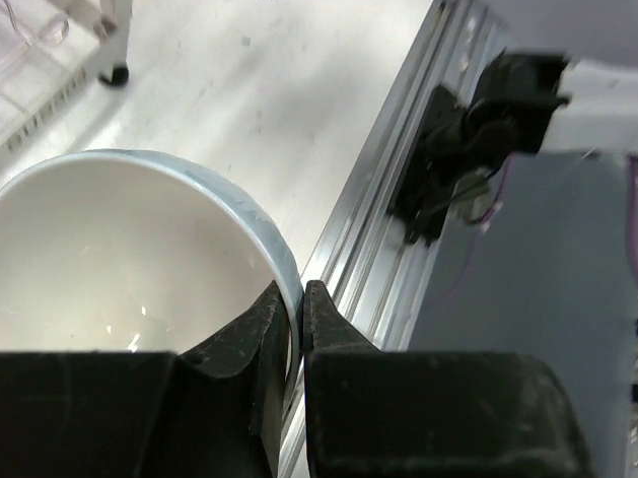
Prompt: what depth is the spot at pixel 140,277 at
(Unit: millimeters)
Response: 180

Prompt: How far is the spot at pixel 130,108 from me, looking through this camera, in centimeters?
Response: 30.4

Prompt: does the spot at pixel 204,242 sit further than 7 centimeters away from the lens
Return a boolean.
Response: True

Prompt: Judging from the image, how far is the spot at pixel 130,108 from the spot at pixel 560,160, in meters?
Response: 0.587

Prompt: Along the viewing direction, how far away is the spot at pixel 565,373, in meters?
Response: 0.510

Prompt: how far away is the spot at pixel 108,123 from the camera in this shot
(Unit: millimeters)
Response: 294

